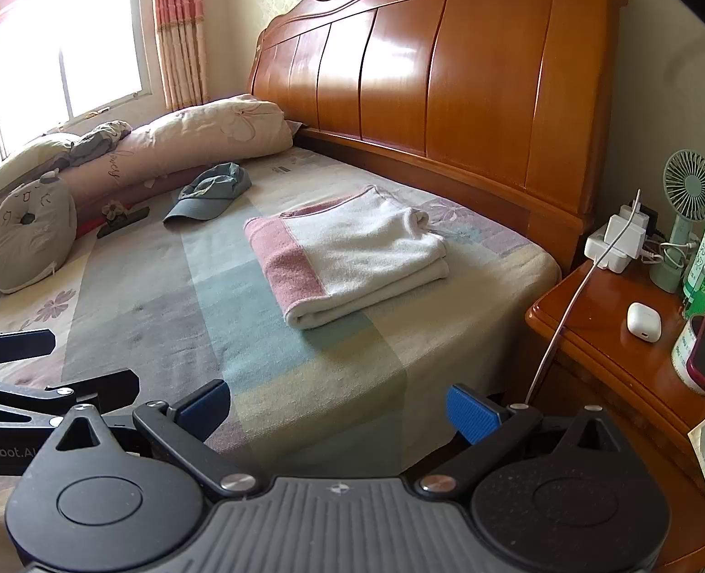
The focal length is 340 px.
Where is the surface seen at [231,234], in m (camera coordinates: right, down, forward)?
(-0.227, -0.099, 0.606)

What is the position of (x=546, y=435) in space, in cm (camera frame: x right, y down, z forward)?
(5.5, 4.1, 7.7)

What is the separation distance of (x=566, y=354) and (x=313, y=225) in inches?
14.44

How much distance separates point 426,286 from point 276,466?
27.1 cm

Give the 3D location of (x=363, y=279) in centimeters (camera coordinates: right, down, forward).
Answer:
(1.3, -0.8, 39.0)

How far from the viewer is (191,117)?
918 millimetres

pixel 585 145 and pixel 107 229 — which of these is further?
pixel 107 229

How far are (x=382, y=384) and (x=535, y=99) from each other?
0.479 meters

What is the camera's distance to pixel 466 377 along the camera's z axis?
39.1 cm

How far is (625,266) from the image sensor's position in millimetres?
370

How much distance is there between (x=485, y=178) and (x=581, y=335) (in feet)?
1.117

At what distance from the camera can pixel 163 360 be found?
0.355 metres

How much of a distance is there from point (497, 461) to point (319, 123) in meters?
1.145

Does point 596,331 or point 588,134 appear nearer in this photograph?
point 596,331

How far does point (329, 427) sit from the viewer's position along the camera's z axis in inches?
11.88

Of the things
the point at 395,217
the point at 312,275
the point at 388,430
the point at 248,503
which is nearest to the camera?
the point at 248,503

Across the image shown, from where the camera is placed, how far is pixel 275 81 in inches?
50.08

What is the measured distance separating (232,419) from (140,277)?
14.74 inches

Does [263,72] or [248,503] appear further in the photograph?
[263,72]

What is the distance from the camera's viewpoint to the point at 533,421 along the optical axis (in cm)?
7.9

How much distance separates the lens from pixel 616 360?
0.866 ft

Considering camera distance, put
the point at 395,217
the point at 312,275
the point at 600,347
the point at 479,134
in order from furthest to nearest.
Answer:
the point at 479,134, the point at 395,217, the point at 312,275, the point at 600,347

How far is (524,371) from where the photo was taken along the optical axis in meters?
0.401
